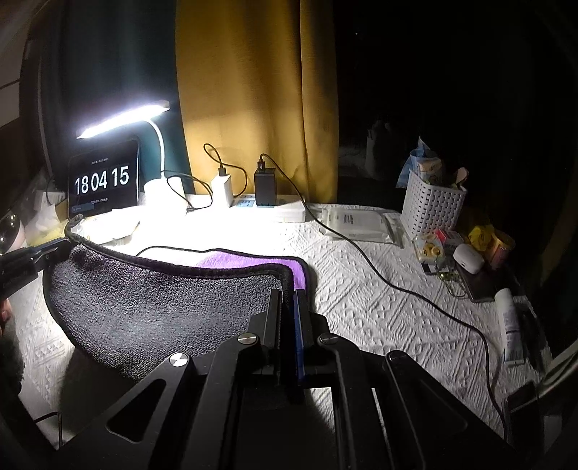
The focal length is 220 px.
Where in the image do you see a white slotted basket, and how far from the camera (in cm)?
(430, 206), 33.1 cm

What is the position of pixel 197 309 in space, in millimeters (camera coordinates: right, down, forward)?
(-62, 51, 141)

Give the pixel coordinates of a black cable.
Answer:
[379, 278]

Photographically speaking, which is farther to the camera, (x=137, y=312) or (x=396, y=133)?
(x=396, y=133)

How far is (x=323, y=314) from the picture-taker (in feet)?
0.848

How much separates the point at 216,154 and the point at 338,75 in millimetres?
302

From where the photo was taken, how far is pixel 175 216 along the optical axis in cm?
43.7

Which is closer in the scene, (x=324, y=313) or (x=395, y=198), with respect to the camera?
(x=324, y=313)

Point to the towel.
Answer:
(152,311)

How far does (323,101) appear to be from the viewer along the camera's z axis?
33.7 centimetres

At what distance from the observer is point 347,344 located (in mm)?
71

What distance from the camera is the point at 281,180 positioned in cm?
46.3

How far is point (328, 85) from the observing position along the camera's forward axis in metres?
0.319

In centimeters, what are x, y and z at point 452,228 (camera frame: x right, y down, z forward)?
(32.1, -1.5, 34.4)

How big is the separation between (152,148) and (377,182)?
1.725 feet

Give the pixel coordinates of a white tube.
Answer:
[509, 325]

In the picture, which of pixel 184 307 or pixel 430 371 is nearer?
pixel 184 307

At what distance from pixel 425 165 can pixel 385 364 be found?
0.367 meters

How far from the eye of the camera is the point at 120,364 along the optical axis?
0.374 feet

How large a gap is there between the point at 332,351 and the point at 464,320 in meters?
0.286

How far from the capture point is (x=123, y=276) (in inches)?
6.66
